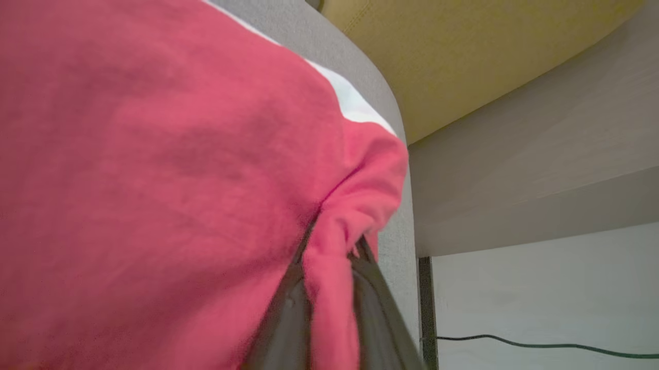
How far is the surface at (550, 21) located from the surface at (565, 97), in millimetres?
Roughly 121 mm in a straight line.
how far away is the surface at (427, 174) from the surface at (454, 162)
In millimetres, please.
I'd say 59 mm.
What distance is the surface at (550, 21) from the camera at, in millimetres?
308 mm from the camera.
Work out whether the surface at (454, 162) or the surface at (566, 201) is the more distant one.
The surface at (454, 162) is the more distant one.
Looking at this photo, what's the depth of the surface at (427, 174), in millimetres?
I'd estimate 537 mm.
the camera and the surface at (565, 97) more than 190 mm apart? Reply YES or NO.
YES.
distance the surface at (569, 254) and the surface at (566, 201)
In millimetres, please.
205 mm
